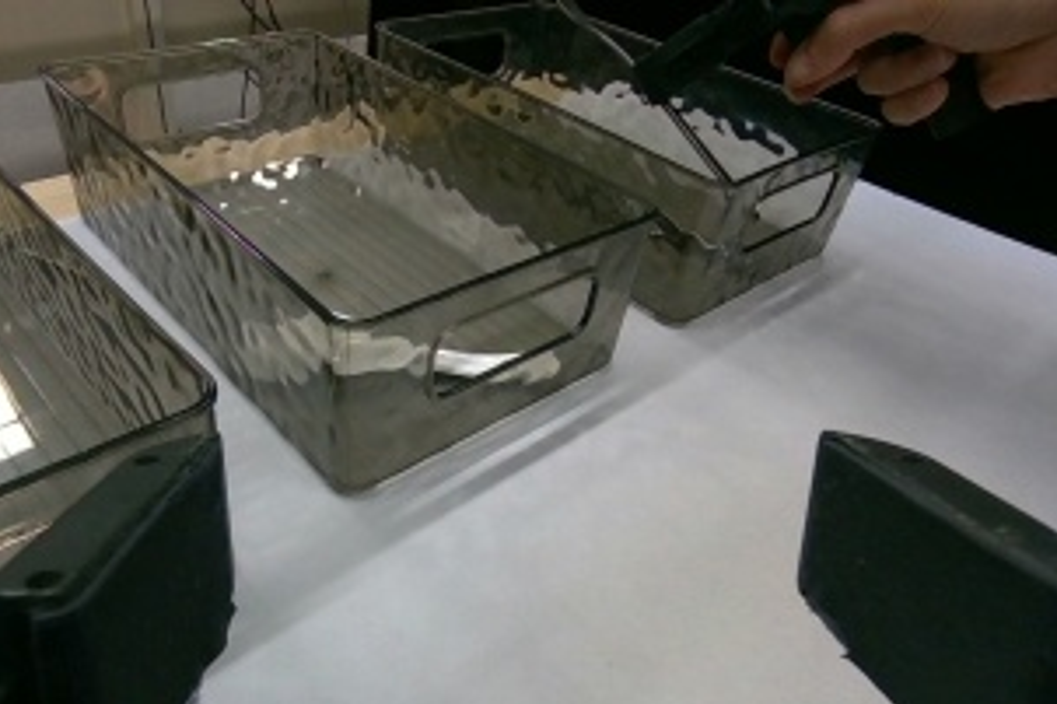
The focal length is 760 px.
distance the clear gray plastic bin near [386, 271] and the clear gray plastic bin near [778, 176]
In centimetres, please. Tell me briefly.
About 19.3 centimetres, straight-line.

